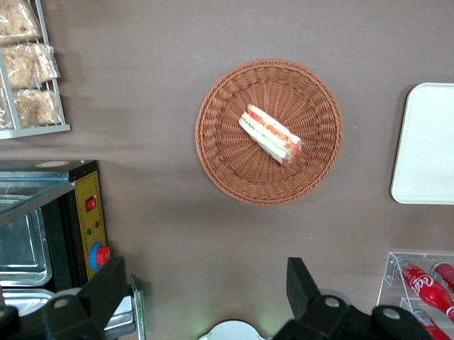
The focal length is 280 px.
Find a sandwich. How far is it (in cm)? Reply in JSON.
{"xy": [271, 134], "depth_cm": 49.9}
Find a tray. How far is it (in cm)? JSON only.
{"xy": [428, 141], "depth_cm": 60.2}
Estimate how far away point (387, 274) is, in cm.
68.3
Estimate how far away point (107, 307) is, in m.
0.127
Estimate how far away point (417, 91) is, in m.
0.576
